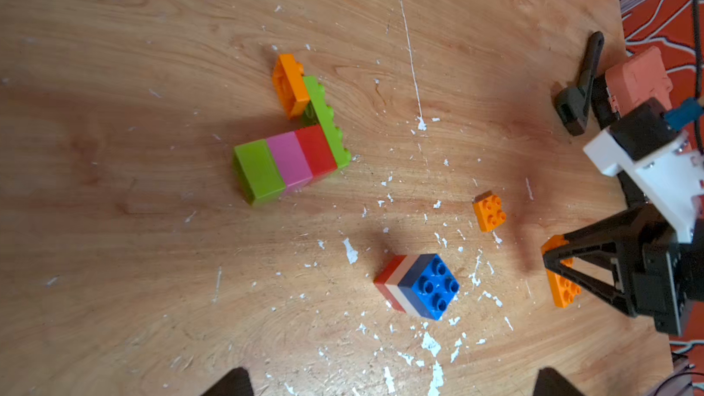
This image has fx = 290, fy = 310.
Prompt: If I'm looking through this camera, how far away is the green brick at (262, 180)? Round it.
Response: Approximately 0.18 meters.

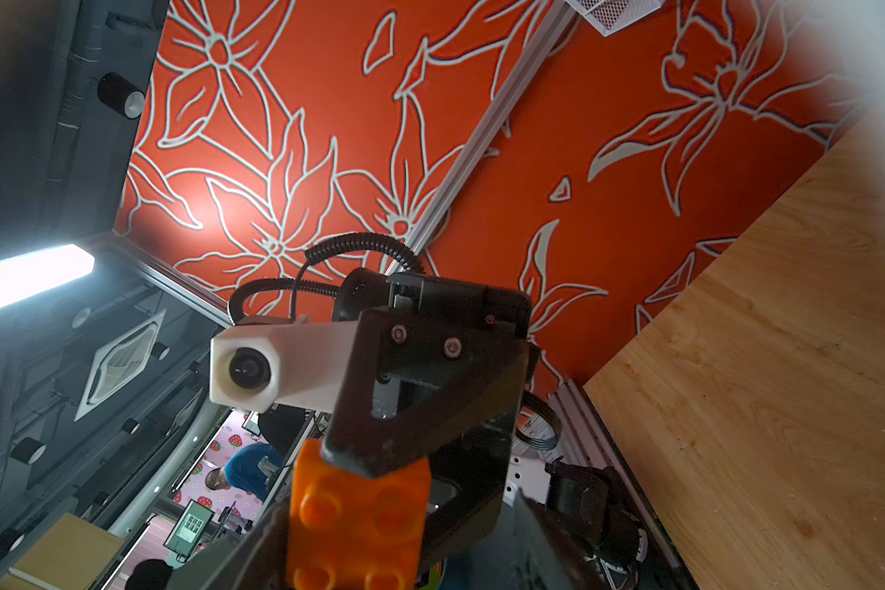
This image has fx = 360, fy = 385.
Prompt: If I'm looking through this camera, how far away is the orange brick at (358, 519)? Round it.
Response: Approximately 0.08 meters.

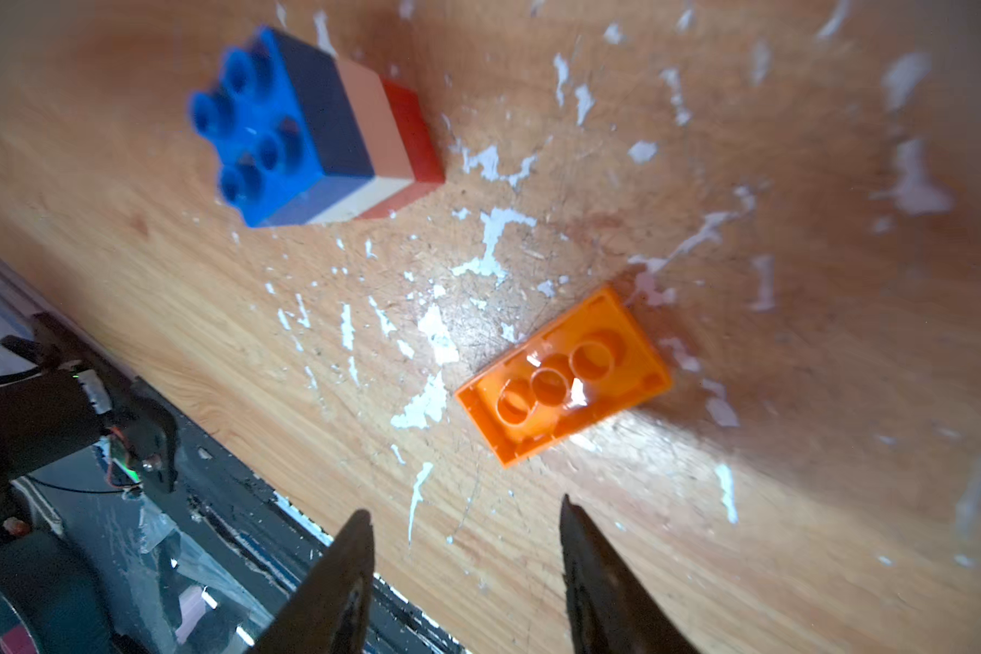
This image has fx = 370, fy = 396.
Prompt: If I'm looking through this camera, how far away is the blue brick at (273, 114)? Round it.
Response: Approximately 0.08 meters.

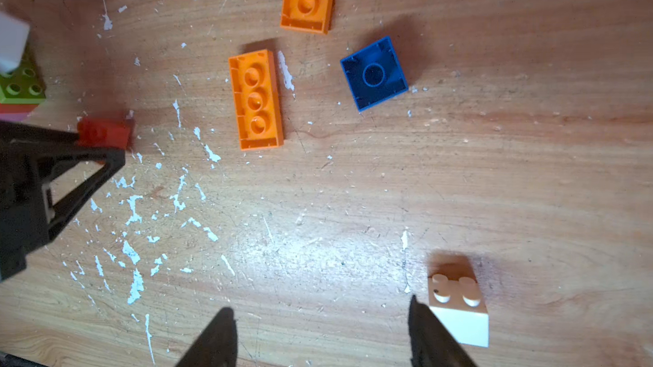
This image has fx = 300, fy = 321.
Prompt: If I'm looking through this camera, how far away is the orange brick at (252, 79)? Round it.
Response: Approximately 0.22 meters.

